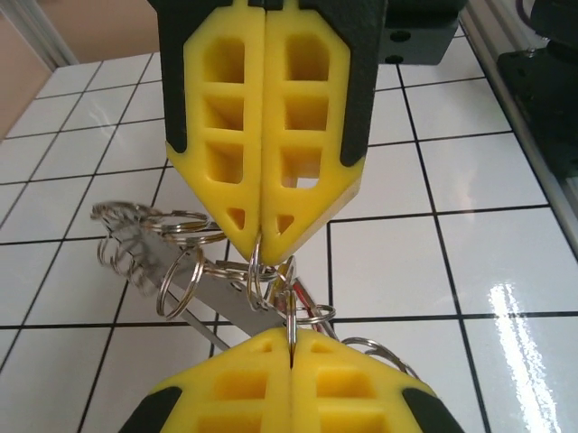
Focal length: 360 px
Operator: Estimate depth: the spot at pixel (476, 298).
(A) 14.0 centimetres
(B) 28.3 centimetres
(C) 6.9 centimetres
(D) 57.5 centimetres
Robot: B
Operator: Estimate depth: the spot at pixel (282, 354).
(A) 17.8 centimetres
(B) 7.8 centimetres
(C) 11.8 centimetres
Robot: B
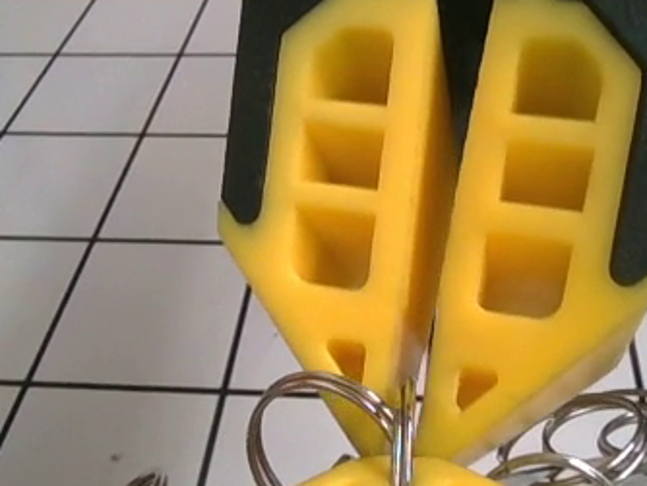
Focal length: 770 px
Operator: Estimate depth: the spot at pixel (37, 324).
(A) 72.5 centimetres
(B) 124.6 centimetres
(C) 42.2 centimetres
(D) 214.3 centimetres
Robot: C
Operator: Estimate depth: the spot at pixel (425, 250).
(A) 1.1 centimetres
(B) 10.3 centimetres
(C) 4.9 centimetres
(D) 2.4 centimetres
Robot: B
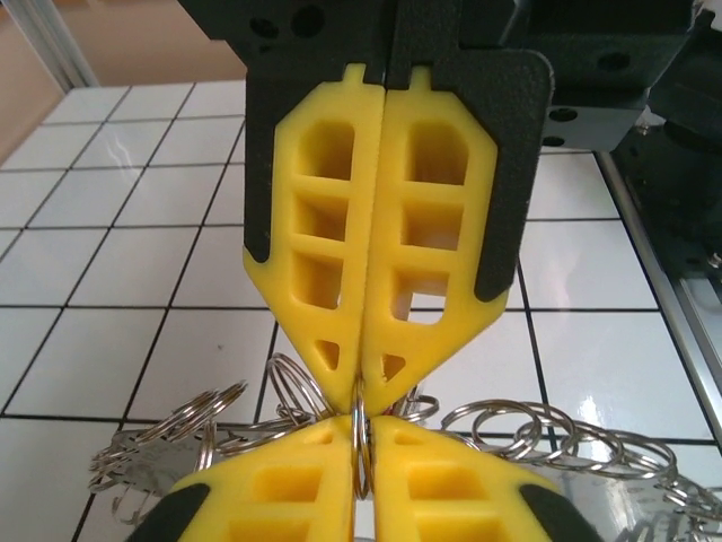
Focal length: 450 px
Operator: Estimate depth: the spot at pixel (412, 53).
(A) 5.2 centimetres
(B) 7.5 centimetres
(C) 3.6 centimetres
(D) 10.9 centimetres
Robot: B
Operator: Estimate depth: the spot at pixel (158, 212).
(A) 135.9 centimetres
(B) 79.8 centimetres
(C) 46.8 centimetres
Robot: C
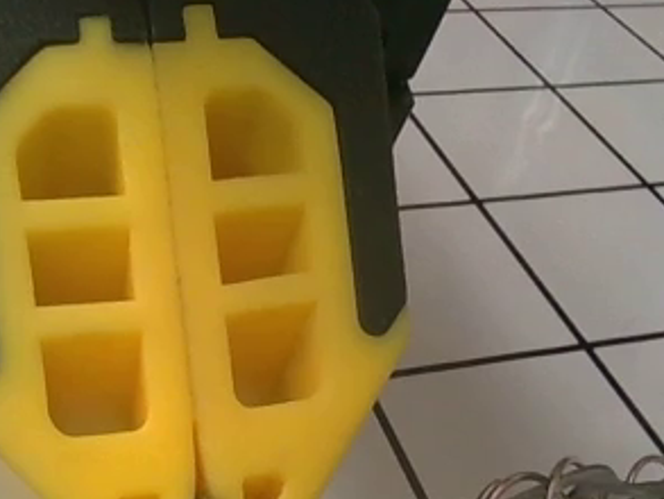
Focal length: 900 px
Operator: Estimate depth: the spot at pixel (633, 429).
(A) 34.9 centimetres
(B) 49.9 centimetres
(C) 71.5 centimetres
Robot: A
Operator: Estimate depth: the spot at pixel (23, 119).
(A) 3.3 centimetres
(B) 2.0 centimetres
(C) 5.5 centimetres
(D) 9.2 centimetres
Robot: D
